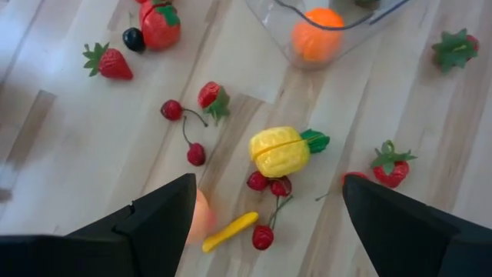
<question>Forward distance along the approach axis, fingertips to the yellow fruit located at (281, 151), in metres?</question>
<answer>That'd be 0.11 metres.</answer>
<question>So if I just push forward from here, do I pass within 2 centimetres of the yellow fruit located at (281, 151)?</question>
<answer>no</answer>
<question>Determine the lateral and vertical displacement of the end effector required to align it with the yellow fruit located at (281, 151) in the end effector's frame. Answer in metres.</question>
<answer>Move the gripper 0.02 metres to the right and 0.03 metres down.</answer>
